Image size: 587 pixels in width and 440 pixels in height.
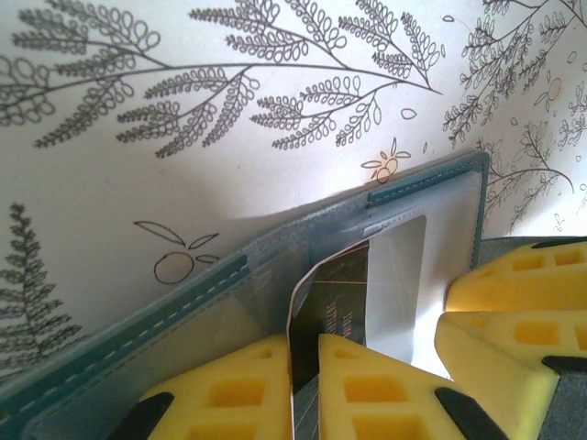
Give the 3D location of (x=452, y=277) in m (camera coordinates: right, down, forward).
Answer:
(0.061, 0.022, 0.140)

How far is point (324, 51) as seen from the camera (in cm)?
8.1

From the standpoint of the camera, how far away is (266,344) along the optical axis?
0.084 metres

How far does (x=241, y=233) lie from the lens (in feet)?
0.280

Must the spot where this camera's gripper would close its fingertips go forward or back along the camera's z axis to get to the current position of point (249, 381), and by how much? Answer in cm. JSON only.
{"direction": "back", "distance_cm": 2.3}

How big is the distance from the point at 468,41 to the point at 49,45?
0.107m

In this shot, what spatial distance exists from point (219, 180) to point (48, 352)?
0.159ft

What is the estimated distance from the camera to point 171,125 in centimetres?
6.8

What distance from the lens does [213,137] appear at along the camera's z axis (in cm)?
7.3

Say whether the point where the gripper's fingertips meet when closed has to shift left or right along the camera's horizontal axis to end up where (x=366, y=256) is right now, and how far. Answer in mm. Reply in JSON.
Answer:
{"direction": "right", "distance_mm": 18}

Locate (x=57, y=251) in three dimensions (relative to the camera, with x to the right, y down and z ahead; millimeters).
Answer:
(-44, 6, 65)

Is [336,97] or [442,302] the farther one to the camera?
[442,302]

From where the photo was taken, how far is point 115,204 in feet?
0.221

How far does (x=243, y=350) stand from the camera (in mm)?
80

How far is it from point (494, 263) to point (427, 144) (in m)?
0.056

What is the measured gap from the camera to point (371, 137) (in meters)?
0.098

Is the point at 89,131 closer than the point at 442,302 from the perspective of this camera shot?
Yes

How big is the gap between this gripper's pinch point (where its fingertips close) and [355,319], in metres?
0.020

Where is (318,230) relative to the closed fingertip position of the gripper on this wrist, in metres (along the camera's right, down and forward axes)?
(0.004, -0.032, 0.002)

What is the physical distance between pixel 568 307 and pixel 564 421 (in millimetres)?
46

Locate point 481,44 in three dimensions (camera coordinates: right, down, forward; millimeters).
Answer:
(57, -55, 110)

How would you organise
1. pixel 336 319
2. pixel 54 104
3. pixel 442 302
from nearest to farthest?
pixel 54 104 → pixel 336 319 → pixel 442 302

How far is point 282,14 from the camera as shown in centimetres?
7.2

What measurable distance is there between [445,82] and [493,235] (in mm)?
84

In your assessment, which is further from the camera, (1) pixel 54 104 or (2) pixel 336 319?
(2) pixel 336 319

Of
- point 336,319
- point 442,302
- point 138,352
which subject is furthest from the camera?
point 442,302

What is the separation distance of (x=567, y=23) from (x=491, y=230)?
8.3 centimetres
